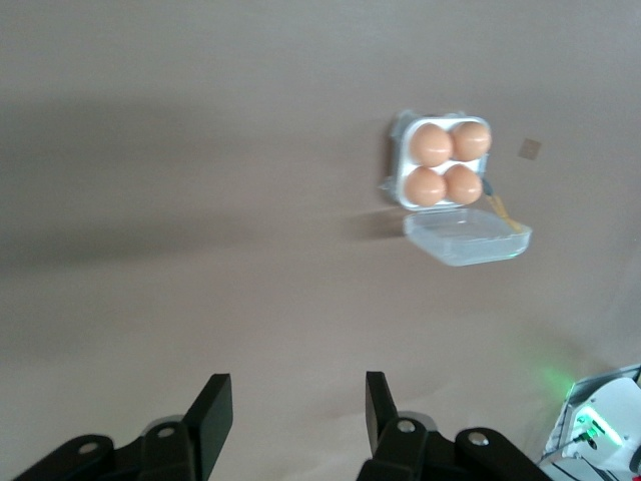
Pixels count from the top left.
To aim at the lid at (455,241), where should the TCP go, across and up or down? right by 0.132 m, up by 0.049 m
To aim at the tan egg at (424,184), where should the TCP go, across and up or down? right by 0.117 m, up by 0.104 m
Tell me how much farther the gripper must advance to line up with the tan egg at (424,184). 0.258 m
